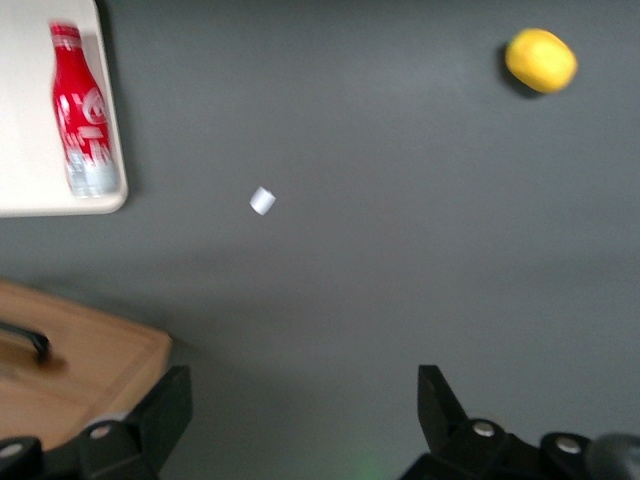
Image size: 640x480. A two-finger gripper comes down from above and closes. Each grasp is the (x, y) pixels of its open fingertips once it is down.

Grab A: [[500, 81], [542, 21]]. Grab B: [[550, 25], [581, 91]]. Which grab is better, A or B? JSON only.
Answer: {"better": "A", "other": "slips"}

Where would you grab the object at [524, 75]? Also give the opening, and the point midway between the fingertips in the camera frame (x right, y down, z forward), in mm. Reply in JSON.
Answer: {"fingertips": [[531, 24], [539, 101]], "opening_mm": 90, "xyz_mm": [255, -214, 462]}

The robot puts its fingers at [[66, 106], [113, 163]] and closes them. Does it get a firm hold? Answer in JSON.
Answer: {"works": false, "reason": "too_narrow"}

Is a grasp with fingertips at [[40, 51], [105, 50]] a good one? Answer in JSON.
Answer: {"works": false, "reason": "off_balance"}

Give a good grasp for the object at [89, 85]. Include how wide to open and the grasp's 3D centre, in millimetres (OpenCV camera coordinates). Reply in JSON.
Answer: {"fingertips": [[53, 118], [123, 127]], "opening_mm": 85, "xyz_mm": [-293, -146, 474]}

